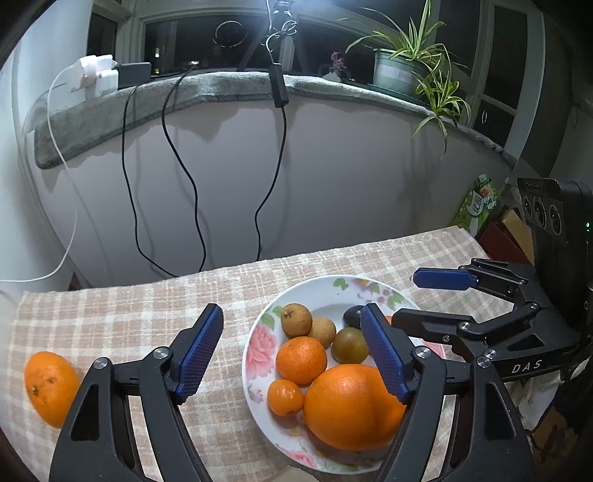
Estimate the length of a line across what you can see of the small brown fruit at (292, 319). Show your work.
True size ≈ 2.4 cm
Opposite edges: (281, 321), (311, 317)
Apparent size = √((311 - 281)² + (321 - 317)²) = 30 px
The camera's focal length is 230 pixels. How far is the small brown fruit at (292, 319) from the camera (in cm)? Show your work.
Depth = focal length × true size / apparent size = 230 × 2.4 / 30 = 18.4 cm
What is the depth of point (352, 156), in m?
0.407
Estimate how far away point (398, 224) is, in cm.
61.5
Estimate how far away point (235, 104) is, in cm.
27.6
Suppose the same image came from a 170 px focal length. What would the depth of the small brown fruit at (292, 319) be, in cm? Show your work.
Depth = focal length × true size / apparent size = 170 × 2.4 / 30 = 13.6 cm
